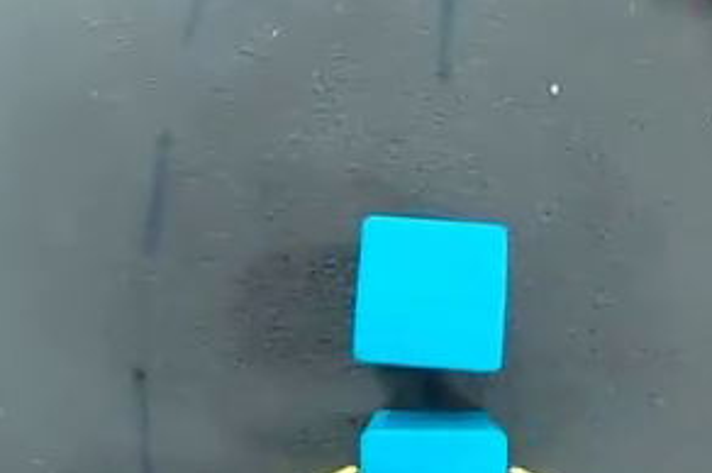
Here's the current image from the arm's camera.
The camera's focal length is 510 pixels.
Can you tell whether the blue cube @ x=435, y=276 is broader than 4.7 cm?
No.
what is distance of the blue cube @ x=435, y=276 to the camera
About 103 mm.
